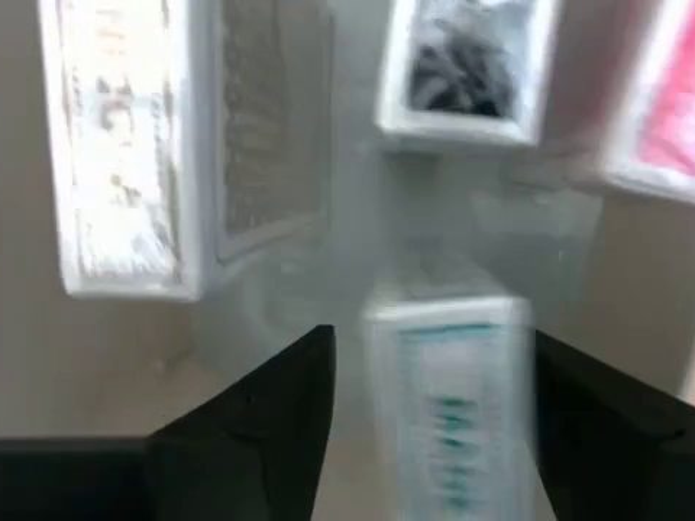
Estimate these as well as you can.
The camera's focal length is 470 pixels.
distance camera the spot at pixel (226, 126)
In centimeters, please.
6.5 centimeters

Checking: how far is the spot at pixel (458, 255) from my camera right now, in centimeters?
14.1 centimeters

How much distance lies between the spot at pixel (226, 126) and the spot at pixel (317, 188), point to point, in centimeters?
7.3 centimeters

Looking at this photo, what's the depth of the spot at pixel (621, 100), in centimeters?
5.2 centimeters

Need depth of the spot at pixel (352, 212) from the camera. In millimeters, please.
146 millimeters

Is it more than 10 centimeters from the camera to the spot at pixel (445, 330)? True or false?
false

